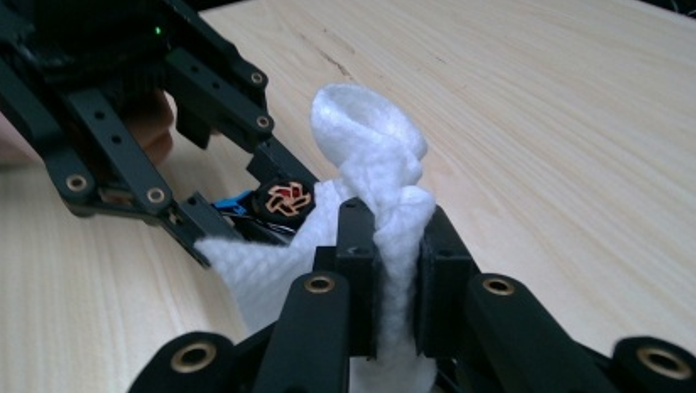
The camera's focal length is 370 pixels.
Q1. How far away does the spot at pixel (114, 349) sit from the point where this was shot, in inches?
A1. About 6.6 in.

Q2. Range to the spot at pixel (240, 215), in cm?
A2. About 13.5 cm.

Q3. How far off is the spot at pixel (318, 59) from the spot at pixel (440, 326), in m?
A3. About 0.301 m.

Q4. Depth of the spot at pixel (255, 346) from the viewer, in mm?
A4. About 62 mm.

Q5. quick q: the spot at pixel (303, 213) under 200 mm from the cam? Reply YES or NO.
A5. YES.

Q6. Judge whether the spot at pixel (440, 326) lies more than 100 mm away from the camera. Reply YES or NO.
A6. NO.

